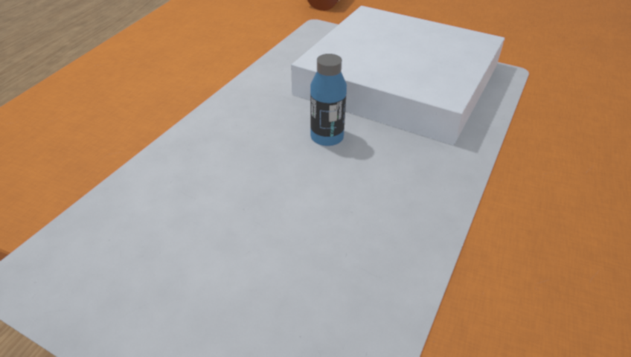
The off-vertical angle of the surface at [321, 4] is 0 deg.
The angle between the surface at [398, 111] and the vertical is 0 deg.
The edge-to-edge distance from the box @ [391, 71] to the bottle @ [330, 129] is 4 cm.
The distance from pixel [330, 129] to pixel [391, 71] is 14 cm.
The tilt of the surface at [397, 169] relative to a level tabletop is 0 deg.
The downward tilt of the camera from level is 43 deg.
